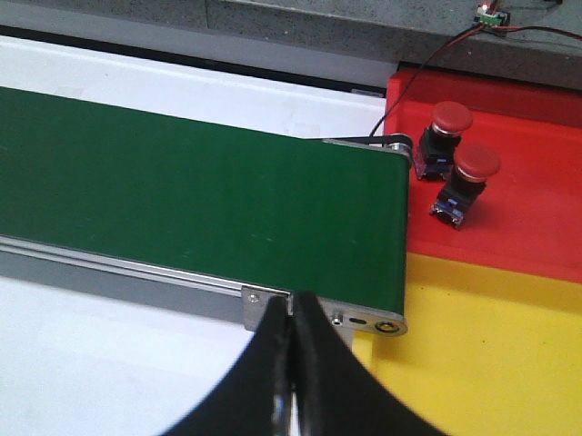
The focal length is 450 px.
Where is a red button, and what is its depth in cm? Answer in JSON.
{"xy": [451, 115], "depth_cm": 40.9}
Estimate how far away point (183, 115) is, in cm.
50.7
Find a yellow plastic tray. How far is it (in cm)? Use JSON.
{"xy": [486, 362], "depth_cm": 34.7}
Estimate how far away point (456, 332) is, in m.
0.361
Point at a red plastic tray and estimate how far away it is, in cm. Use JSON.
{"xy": [522, 227], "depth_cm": 42.8}
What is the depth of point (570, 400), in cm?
33.1
